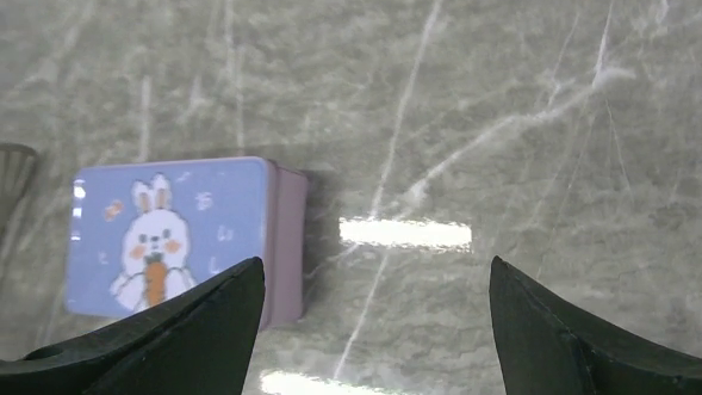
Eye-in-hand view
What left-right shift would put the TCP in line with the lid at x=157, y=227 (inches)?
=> left by 6.5
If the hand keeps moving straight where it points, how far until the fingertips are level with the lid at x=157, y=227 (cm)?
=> 12.7
